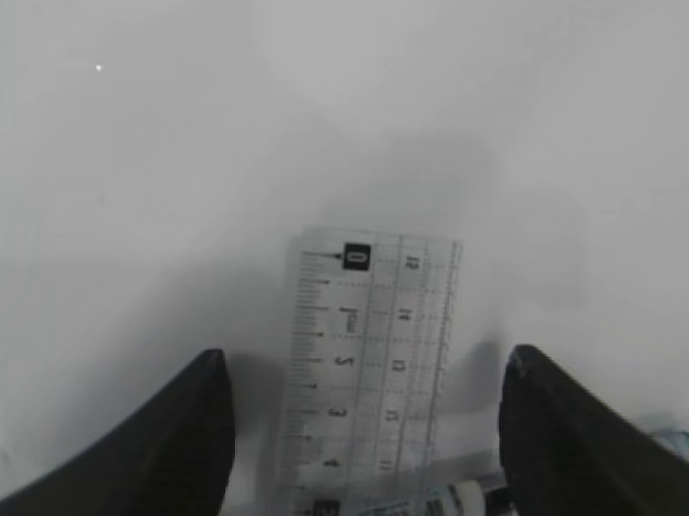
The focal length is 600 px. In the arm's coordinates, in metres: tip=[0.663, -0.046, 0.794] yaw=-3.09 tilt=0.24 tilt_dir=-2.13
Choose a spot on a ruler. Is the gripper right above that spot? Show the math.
Ruler: pixel (374, 374)
Spot straight below the gripper: (362, 361)
Gap right in the picture ≈ 0.002 m
Gap up in the picture ≈ -0.002 m
Picture right, in the arm's axes = (cos(yaw), sin(yaw)) = (cos(-3.09), sin(-3.09)) = (-0.999, -0.052)
Picture up, in the arm's axes = (-sin(yaw), cos(yaw)) = (0.052, -0.999)
Move = gap right × picture right + gap up × picture up = 0.002 × (-0.999, -0.052) + (-0.002) × (0.052, -0.999) = (-0.002, 0.002) m
New position = tip + move = (0.663, -0.046) + (-0.002, 0.002) = (0.661, -0.044) m
Length of the move = √((-0.002)² + 0.002²) = 0.003 m
Lined up (within 0.02 m)? 0.003 < 0.02, so yes
